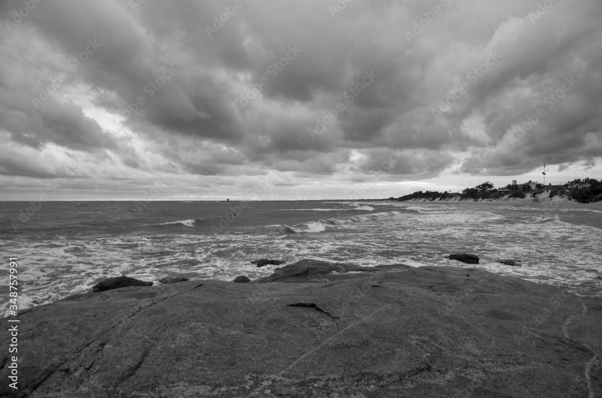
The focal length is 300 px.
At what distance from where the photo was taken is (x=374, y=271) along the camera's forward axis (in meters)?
10.1

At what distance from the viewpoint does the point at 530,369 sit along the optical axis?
3469 mm

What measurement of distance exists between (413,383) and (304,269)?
6.98m

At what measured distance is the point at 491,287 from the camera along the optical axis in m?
7.27

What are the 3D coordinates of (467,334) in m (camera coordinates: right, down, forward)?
(2.34, 1.91, 4.17)

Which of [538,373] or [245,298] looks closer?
[538,373]

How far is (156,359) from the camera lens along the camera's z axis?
3480mm

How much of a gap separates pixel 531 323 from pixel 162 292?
7.16 meters

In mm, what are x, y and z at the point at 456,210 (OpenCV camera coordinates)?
(34230, 2450, 65312)

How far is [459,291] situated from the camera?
7.03 metres

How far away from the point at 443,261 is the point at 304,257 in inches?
247

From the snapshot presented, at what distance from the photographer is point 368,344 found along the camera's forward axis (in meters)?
3.86

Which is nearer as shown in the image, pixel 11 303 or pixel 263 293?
pixel 263 293

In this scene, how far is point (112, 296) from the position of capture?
6.46 meters

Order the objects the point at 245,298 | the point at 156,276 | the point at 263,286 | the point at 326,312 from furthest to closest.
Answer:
the point at 156,276
the point at 263,286
the point at 245,298
the point at 326,312

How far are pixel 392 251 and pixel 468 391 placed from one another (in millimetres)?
13139

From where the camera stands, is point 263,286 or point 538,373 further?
point 263,286

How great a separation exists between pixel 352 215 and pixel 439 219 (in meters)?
14.1

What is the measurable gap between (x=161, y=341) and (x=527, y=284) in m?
8.82

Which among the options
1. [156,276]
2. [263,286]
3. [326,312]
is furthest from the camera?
[156,276]

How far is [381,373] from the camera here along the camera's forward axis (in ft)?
10.8

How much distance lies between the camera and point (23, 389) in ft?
10.4

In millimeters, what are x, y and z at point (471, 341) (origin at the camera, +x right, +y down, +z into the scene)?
(2287, 1922, 3992)
